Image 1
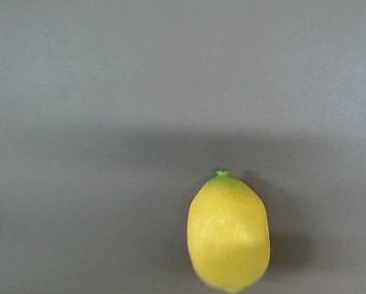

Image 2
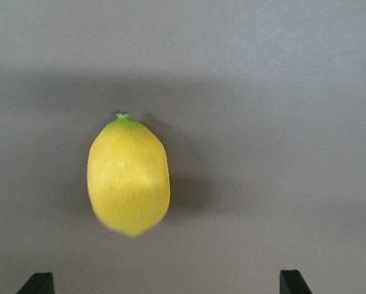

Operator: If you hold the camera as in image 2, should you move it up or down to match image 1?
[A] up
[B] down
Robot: [A]
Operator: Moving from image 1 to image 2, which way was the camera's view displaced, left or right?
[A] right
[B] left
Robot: [A]
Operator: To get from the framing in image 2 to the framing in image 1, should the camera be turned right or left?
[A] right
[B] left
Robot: [B]
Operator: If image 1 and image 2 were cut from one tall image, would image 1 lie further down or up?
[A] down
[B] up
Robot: [B]
